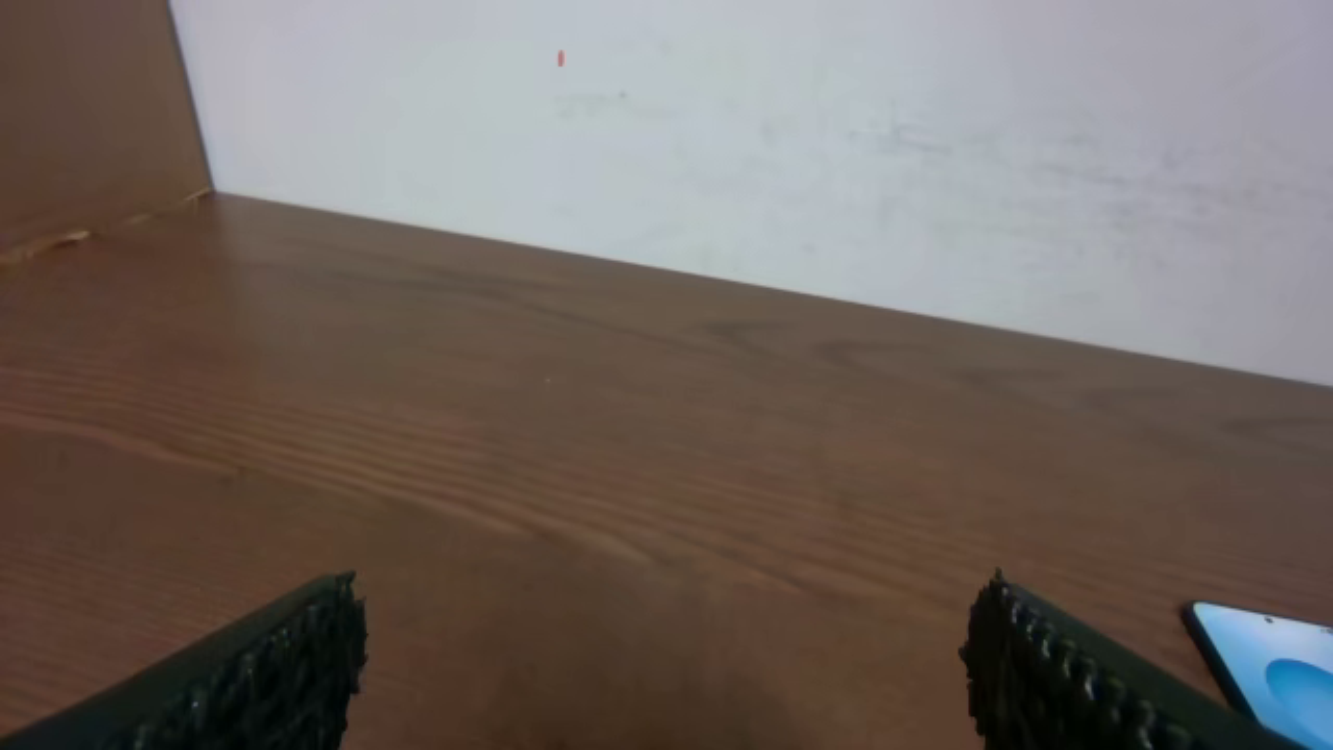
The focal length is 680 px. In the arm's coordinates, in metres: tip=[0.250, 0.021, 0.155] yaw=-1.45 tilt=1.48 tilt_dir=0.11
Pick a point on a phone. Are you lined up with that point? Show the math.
Phone: pixel (1265, 648)
Spot straight below the gripper: below the image
Offset right in the image ≈ 0.294 m
Offset up in the image ≈ 0.138 m
Image right, in the arm's axes = (cos(yaw), sin(yaw)) = (cos(-1.45), sin(-1.45)) = (0.121, -0.993)
Image up, in the arm's axes = (-sin(yaw), cos(yaw)) = (0.993, 0.121)
Move = offset right × image right + offset up × image up = 0.294 × (0.121, -0.993) + 0.138 × (0.993, 0.121) = (0.173, -0.275) m
Goal = tip + move = (0.250, 0.021) + (0.173, -0.275) = (0.423, -0.254) m
Distance to move = √(0.173² + (-0.275)²) = 0.325 m
Lined up (within 0.02 m)? 0.325 ≥ 0.02, so no
